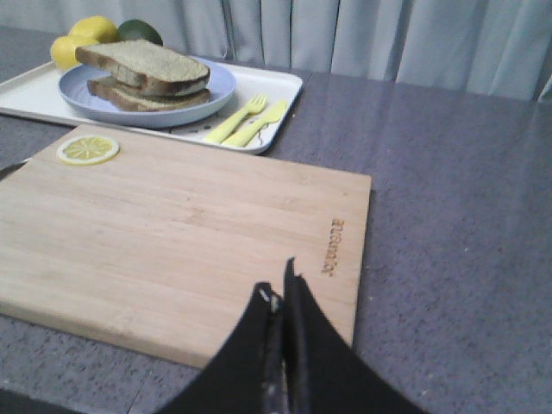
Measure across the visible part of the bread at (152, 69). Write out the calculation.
True span ≈ 15.7 cm
Edges: (84, 45), (202, 88)
Apparent span = √((202 - 84)² + (88 - 45)²) = 126 px
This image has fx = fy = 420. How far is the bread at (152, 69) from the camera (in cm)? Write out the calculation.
Distance = focal length × true span / apparent span = 420 × 15.7 / 126 = 52.3 cm
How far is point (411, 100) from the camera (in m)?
0.672
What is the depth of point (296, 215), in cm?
37.3
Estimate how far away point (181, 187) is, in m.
0.396
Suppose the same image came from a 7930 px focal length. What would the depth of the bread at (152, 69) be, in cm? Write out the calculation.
Distance = focal length × true span / apparent span = 7930 × 15.7 / 126 = 988.1 cm
